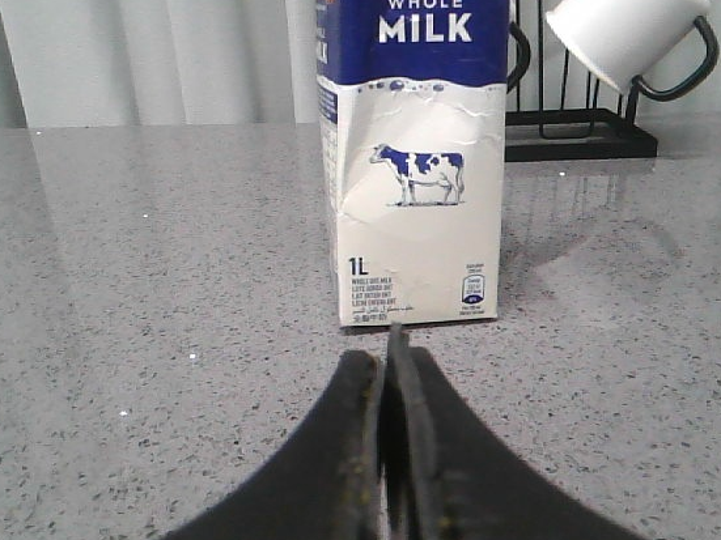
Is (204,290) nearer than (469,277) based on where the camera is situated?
No

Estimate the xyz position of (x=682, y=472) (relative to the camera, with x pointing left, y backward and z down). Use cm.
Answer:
(-10.6, -21.2, 6.7)

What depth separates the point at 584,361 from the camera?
0.889ft

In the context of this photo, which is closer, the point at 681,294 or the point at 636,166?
the point at 681,294

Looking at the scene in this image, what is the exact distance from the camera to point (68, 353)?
296mm

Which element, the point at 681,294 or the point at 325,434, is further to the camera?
the point at 681,294

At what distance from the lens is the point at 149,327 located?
1.030 feet

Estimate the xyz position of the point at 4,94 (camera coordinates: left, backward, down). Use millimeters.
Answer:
(385, -707, -190)

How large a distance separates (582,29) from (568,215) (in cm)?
15.3

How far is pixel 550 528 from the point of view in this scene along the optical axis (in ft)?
0.21

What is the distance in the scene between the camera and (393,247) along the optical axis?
27.7cm

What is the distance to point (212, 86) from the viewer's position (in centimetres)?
68.3

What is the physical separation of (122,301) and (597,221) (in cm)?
29.0

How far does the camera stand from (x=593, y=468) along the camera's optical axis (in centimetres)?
21.6

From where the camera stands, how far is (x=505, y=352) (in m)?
0.28

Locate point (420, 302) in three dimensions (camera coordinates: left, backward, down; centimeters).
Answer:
(-2.7, -29.1, 1.5)

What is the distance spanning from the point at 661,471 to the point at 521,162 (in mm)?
356

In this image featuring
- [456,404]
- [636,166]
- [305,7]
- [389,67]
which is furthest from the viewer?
[305,7]

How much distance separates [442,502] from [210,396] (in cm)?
20.6

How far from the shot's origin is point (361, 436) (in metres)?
0.09

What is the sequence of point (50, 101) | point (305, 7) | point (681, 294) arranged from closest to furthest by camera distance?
point (681, 294), point (305, 7), point (50, 101)

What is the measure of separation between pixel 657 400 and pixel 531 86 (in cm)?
47.2

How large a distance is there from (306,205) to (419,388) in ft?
1.21
